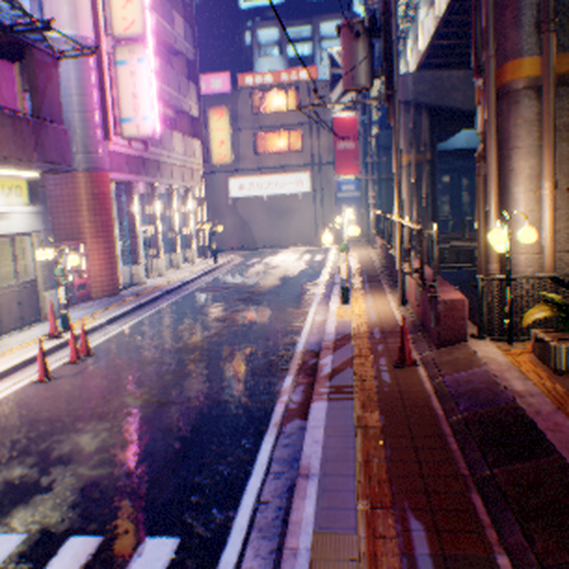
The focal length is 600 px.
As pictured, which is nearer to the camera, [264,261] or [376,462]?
[376,462]

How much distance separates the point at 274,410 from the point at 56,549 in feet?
13.4

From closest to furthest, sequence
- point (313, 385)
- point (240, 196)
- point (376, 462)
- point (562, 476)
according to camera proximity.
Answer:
point (562, 476)
point (376, 462)
point (313, 385)
point (240, 196)

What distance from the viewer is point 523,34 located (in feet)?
35.0

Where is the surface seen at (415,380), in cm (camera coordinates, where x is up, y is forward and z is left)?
(-149, 938, -200)

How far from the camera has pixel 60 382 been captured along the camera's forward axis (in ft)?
36.5

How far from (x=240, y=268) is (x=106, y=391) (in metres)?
20.5

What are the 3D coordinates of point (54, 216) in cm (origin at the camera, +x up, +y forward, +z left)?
(241, 2061, 818)

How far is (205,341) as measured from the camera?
551 inches

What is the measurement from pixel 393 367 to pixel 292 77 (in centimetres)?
3722

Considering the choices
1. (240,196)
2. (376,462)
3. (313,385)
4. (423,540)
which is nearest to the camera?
(423,540)

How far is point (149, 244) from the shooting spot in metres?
26.4

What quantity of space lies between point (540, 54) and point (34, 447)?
34.2ft

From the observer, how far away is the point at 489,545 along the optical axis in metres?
4.89

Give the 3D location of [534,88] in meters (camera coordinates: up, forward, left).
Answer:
(3.50, 10.88, -4.42)

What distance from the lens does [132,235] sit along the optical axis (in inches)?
949

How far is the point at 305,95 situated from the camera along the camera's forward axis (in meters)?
43.7

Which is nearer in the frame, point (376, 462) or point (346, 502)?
point (346, 502)

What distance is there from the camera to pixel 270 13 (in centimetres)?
6997

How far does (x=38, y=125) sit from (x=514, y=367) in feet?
40.7

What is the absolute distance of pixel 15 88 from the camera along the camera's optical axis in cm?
1619

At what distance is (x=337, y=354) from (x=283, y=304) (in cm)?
754

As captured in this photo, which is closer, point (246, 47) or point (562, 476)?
point (562, 476)
